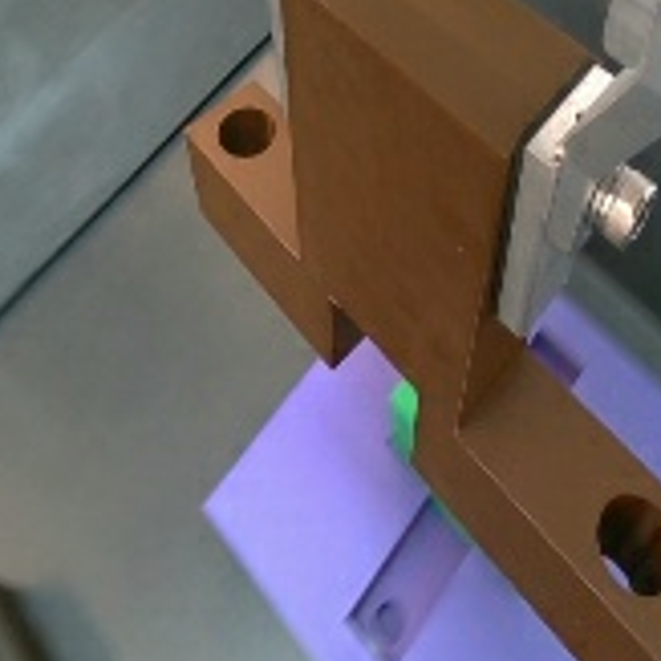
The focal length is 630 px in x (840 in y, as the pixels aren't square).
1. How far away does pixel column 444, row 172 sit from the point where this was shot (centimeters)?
It's roughly 11.8 cm from the lens.
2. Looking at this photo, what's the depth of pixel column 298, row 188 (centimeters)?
Pixel column 298, row 188 sits about 16.7 cm away.
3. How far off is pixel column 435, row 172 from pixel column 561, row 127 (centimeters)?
Close to 2.4 cm.
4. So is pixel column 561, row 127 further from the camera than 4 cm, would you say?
yes
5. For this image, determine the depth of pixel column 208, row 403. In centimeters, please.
Roughly 47.3 cm.
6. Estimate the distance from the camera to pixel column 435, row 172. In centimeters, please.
12.0 cm.
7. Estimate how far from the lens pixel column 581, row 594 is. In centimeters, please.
Around 14.7 cm.
